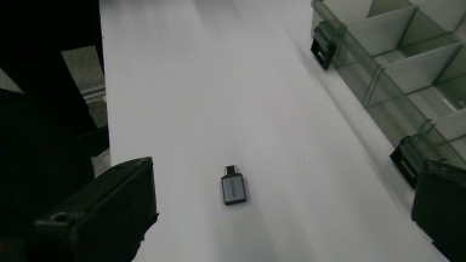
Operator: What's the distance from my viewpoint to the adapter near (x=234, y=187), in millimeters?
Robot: 172 millimeters.
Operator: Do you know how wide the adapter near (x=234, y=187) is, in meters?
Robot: 0.013 meters.
